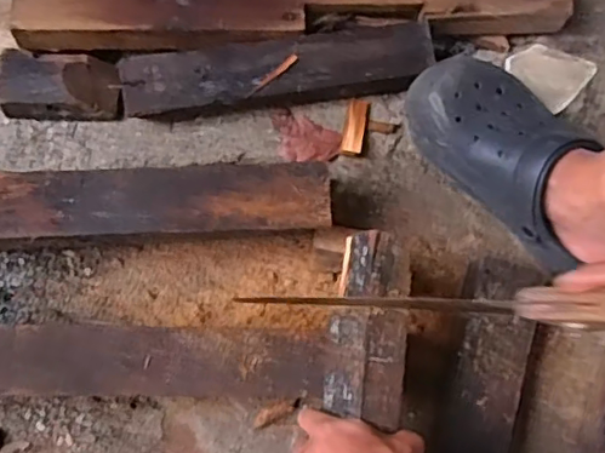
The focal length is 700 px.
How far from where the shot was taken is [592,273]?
0.38 metres

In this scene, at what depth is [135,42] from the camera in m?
0.70

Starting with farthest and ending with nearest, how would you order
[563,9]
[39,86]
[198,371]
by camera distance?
1. [563,9]
2. [39,86]
3. [198,371]

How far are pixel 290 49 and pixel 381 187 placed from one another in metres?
0.17

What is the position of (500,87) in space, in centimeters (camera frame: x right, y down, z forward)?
(18.9, -13.3, 67.9)

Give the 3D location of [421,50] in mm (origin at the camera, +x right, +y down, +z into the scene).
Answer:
(118, -175, 699)

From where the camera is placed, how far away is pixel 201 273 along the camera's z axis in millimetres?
688

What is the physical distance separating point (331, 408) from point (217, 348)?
10.8 cm

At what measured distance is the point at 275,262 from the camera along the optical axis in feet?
2.29

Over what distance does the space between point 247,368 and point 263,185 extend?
0.521 feet

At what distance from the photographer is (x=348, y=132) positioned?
720 mm

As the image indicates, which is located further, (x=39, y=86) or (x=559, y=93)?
(x=559, y=93)

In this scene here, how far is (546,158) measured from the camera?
0.63 meters

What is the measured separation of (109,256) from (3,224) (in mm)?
128

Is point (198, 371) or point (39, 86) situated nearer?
point (198, 371)

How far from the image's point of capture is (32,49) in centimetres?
68.9

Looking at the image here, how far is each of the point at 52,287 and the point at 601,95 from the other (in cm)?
60.7

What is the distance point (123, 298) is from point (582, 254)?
443 mm

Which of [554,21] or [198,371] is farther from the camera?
[554,21]

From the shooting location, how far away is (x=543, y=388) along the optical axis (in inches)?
27.25

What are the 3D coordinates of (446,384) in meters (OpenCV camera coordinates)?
(0.131, 0.144, 0.640)

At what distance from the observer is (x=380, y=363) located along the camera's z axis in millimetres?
539

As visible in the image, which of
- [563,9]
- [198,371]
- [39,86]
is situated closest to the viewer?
[198,371]
